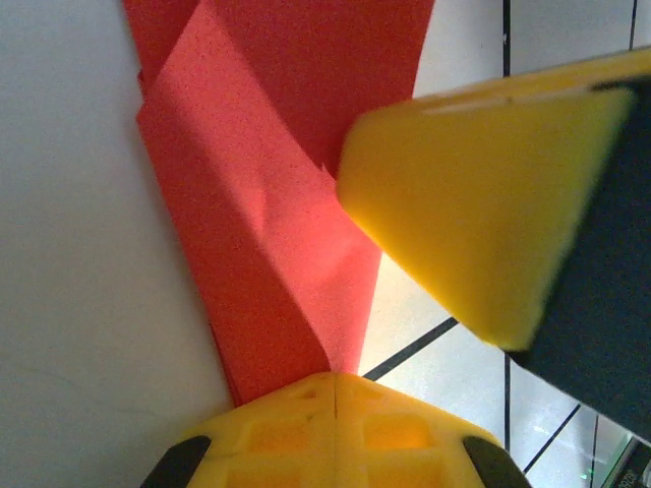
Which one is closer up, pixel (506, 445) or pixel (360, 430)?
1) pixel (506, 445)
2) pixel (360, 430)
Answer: 2)
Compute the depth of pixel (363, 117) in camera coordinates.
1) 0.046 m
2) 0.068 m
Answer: 2)
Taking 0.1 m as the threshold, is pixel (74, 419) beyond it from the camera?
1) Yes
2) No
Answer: 2)
